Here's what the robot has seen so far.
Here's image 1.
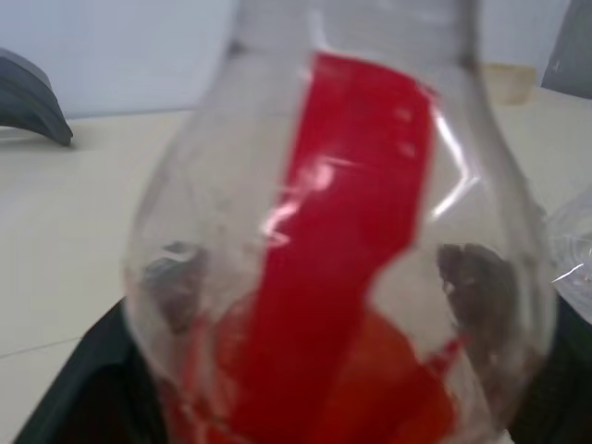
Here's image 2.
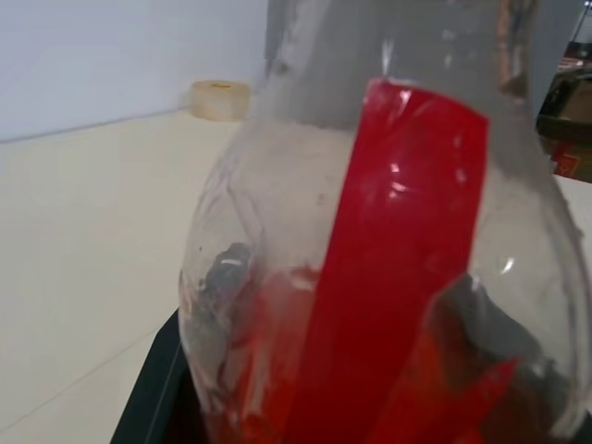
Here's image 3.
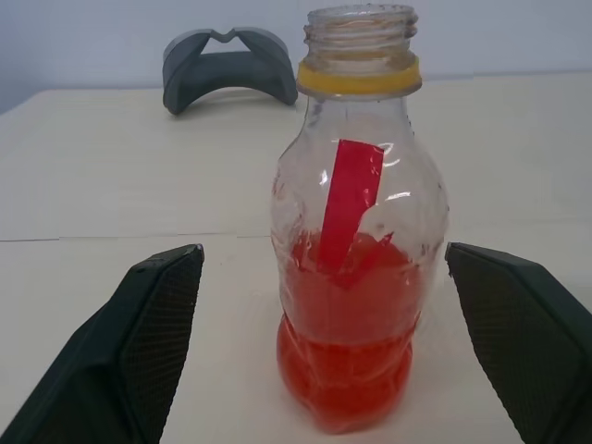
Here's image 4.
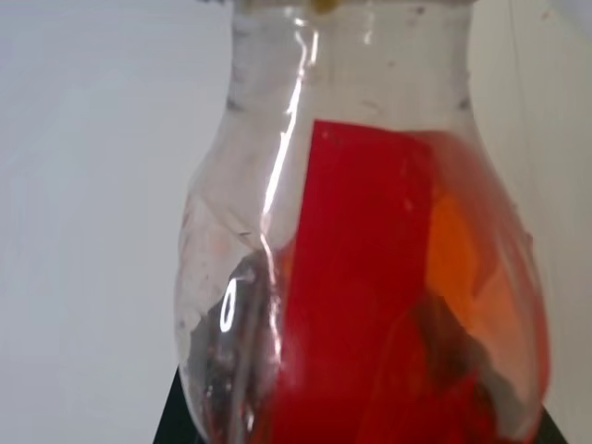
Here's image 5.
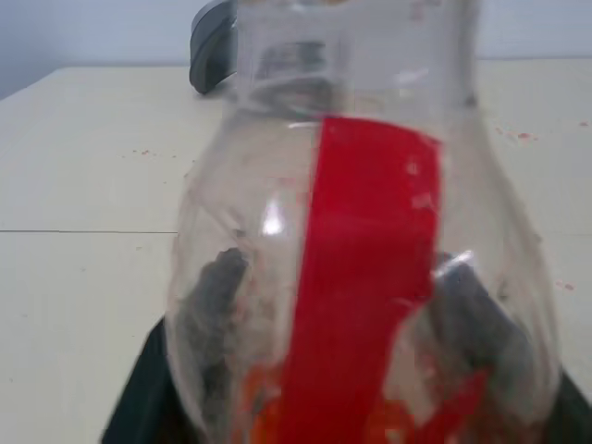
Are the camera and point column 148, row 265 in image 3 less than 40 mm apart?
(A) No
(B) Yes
A
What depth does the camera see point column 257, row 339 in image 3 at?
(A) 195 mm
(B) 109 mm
A
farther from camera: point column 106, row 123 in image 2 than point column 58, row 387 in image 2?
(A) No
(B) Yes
B
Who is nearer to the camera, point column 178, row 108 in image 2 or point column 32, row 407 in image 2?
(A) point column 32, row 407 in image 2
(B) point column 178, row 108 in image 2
A
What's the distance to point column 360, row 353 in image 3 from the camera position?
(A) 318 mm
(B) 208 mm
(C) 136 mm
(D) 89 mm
C
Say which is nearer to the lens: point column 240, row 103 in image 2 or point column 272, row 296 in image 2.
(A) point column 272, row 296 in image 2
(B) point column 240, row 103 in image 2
A
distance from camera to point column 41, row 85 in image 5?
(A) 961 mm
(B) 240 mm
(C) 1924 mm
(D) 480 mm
D
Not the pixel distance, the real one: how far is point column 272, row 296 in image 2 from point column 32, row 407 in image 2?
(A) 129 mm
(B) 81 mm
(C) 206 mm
A
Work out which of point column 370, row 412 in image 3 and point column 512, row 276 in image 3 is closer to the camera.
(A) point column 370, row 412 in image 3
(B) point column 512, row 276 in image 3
B
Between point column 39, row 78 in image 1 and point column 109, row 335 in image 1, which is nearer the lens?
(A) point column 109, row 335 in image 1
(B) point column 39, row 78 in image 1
A
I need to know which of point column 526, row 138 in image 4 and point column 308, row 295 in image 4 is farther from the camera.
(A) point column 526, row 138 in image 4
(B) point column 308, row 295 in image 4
A
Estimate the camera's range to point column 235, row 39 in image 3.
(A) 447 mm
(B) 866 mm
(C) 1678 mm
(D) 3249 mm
A
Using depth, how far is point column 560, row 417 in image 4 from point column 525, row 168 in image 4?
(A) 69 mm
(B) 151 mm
B
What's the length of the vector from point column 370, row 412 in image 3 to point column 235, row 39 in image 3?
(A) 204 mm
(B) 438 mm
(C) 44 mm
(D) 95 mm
B
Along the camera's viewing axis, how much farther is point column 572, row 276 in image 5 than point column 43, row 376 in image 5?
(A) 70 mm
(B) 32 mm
B
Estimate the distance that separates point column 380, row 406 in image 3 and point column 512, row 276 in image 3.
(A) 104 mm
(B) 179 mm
A
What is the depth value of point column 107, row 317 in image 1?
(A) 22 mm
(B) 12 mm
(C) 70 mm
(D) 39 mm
C
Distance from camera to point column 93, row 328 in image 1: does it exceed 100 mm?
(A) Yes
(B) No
B
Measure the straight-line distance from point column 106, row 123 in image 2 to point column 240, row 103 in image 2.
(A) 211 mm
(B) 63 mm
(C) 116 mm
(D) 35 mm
A
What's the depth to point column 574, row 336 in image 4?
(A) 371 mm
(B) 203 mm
B
